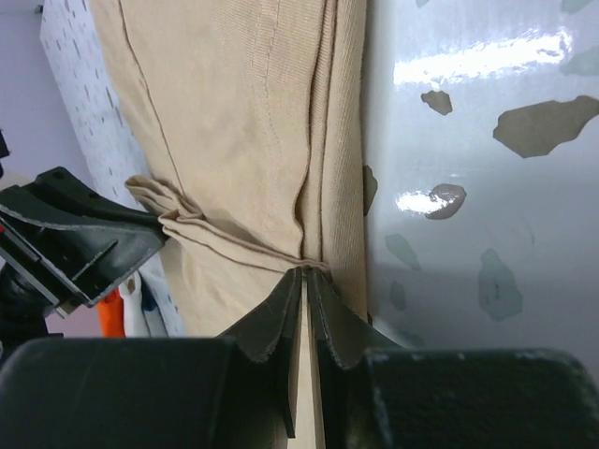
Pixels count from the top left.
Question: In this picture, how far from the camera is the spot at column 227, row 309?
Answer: 23.4 cm

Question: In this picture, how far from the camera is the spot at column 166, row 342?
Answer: 3.3 cm

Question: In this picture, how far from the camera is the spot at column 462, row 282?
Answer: 10.0 cm

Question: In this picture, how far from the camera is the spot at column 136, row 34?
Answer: 20.7 cm

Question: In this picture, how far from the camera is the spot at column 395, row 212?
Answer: 11.2 cm

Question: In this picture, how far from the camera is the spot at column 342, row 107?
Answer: 10.6 cm

